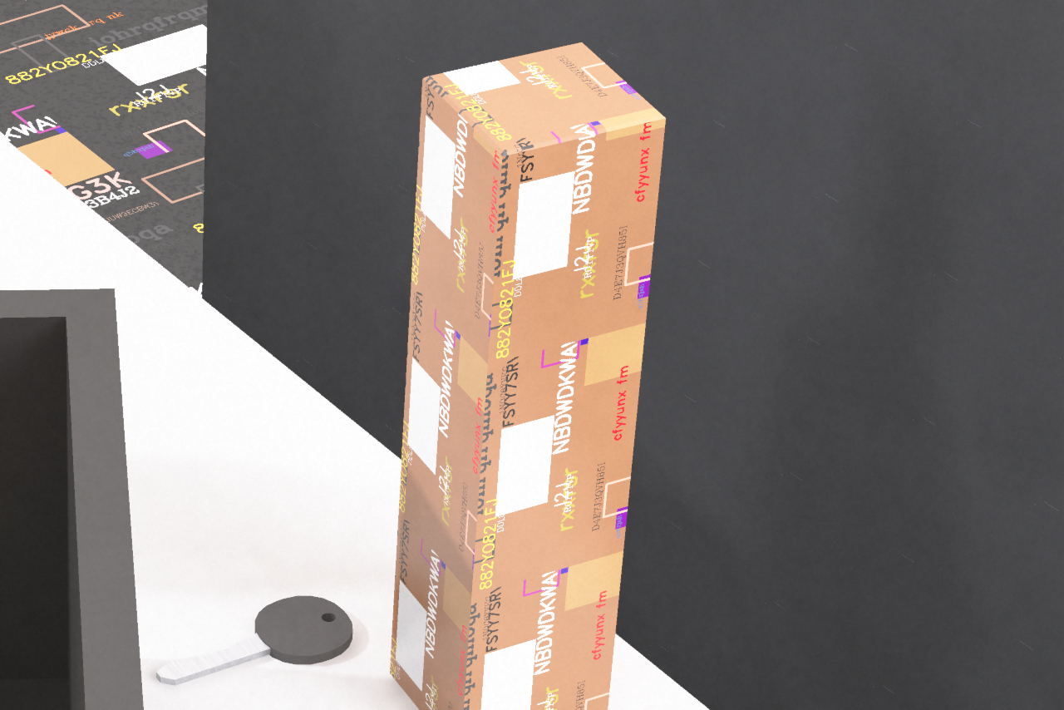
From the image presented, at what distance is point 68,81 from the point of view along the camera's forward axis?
253.2 centimetres

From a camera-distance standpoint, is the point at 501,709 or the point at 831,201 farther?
the point at 831,201

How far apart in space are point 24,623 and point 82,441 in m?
0.113

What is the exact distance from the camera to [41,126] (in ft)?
8.138

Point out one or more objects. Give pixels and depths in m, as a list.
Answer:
- key (276, 637): 1.024 m

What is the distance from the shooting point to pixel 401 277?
5.448ft

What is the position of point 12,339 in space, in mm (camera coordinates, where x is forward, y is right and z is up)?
(940, -131, 4)

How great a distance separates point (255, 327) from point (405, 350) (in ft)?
0.414

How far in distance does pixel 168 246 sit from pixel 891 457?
1021 mm

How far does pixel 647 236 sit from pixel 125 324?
0.278 m

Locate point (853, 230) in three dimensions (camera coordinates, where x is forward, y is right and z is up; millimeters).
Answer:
(1398, 121, 47)

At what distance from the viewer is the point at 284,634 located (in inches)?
40.35

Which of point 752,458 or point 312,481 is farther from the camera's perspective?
point 752,458

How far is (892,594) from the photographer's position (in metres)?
1.449

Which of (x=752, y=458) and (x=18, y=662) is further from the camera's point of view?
(x=752, y=458)

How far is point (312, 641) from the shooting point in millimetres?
1023

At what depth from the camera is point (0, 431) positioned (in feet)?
3.135

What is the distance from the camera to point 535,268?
2.983ft
